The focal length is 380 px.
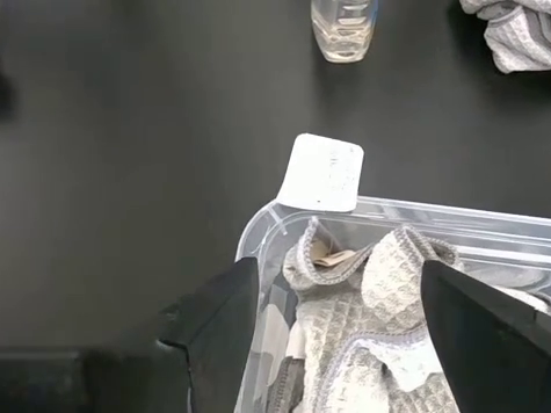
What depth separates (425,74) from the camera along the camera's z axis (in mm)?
352

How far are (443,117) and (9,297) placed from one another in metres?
0.408

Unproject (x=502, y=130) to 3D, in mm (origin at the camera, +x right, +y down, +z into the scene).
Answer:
(212, -71, 331)

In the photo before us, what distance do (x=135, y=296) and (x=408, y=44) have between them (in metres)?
0.344

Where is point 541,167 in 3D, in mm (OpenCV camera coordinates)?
(241, -35, 318)

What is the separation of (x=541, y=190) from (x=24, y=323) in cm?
45.2

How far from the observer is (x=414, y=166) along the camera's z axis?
328 millimetres

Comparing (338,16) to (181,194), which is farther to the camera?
(181,194)

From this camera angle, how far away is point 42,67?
1.270ft

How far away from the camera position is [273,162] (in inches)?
13.41

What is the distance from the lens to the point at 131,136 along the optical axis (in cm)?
35.9

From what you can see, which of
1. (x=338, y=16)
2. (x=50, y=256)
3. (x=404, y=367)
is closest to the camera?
(x=404, y=367)

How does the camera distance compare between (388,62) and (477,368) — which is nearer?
(477,368)

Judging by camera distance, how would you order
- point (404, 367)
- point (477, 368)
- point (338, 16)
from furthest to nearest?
point (338, 16), point (404, 367), point (477, 368)

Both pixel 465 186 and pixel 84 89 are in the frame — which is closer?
pixel 465 186

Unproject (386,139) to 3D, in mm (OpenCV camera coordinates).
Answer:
(103, -61, 337)

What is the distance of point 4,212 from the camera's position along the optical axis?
0.348m

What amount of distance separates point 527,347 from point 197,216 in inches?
11.63

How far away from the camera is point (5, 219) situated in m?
0.347

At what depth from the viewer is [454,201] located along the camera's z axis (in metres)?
0.317

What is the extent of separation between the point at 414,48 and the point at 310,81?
111 mm

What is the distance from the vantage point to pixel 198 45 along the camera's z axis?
38.1 cm

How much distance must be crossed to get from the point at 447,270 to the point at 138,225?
292 mm
